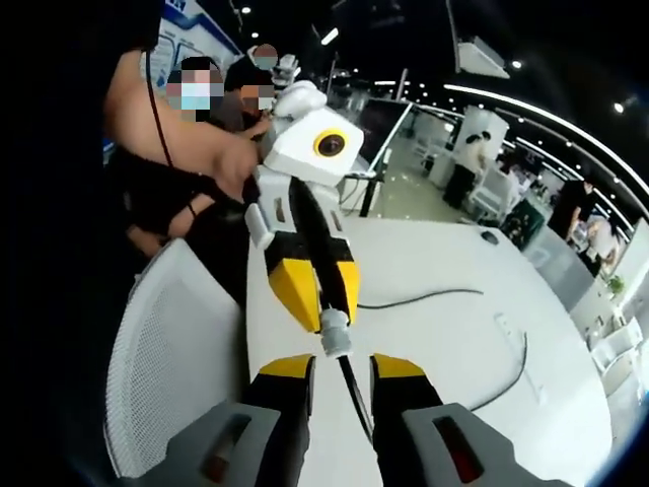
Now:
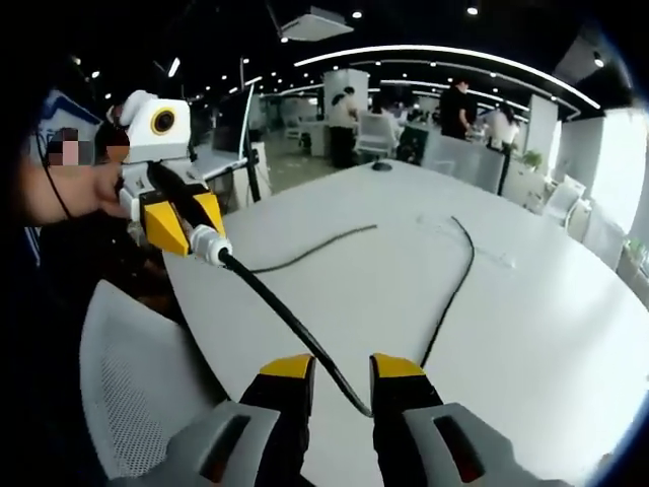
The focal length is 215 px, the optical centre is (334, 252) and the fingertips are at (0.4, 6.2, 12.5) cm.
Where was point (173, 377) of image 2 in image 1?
[209, 354]
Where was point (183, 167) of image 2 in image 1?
[329, 203]
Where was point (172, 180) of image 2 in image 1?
[318, 224]
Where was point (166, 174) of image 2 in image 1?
[312, 210]
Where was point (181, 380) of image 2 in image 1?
[214, 359]
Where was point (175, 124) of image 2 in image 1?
[342, 153]
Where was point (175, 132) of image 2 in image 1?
[338, 161]
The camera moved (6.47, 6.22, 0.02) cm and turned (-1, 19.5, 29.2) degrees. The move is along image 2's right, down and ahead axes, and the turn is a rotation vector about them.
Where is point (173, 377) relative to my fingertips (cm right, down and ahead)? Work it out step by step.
In image 1: (209, 354)
Lens distortion: too large to triangulate
Estimated depth ≈ 19.9 cm
Right of the camera ≈ -22.6 cm
Down from the camera ≈ 17.7 cm
From the fingertips = (right, down, depth) - fingertips = (-22.6, 17.7, 19.9) - (0.4, 6.2, 12.5) = (-23.0, 11.5, 7.4) cm
Between the fingers? no
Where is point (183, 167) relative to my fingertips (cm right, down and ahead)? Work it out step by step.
In image 1: (329, 203)
Lens distortion: too large to triangulate
Estimated depth ≈ 15.8 cm
Right of the camera ≈ -14.6 cm
Down from the camera ≈ -8.2 cm
From the fingertips = (right, down, depth) - fingertips = (-14.6, -8.2, 15.8) - (0.4, 6.2, 12.5) = (-15.0, -14.4, 3.3) cm
Between the fingers? no
